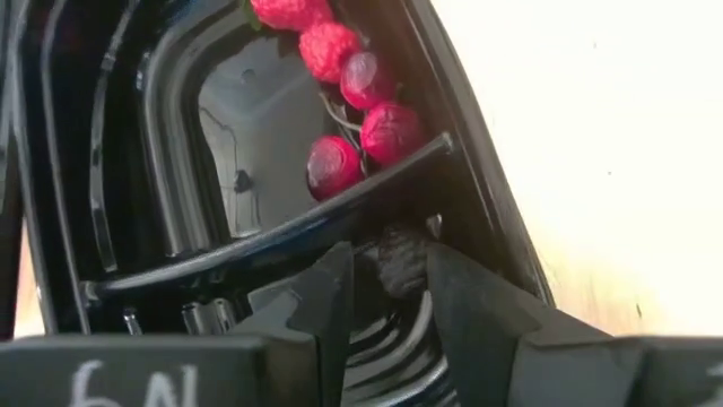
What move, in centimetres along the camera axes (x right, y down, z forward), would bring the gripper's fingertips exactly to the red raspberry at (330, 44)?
(-2.3, -7.9, 2.9)
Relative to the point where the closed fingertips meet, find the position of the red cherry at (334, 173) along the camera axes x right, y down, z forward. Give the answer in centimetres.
(-2.0, -3.0, 2.4)
